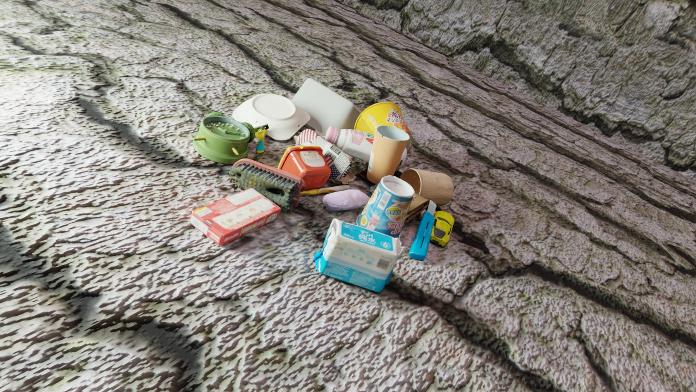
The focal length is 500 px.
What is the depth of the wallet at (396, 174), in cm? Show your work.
Opposite edges: (355, 175), (401, 175)
Real size ≈ 11.0 cm
Size in the image = 401 − 355 = 46 px
Depth = focal length × real size ÷ size in the image = 500 × 11.0 ÷ 46 = 119.6 cm
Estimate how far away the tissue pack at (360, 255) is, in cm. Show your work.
Opposite edges: (314, 254), (390, 278)
Real size ≈ 13.4 cm
Size in the image = √((390 − 314)² + (278 − 254)²) = 80 px
Depth = focal length × real size ÷ size in the image = 500 × 13.4 ÷ 80 = 83.8 cm
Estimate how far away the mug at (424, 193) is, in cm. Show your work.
Opposite edges: (400, 177), (451, 178)
Real size ≈ 11.6 cm
Size in the image = √((451 − 400)² + (178 − 177)²) = 51 px
Depth = focal length × real size ÷ size in the image = 500 × 11.6 ÷ 51 = 113.7 cm
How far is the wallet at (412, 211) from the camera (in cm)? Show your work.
Opposite edges: (371, 186), (421, 213)
Real size ≈ 12.3 cm
Size in the image = √((421 − 371)² + (213 − 186)²) = 57 px
Depth = focal length × real size ÷ size in the image = 500 × 12.3 ÷ 57 = 107.9 cm
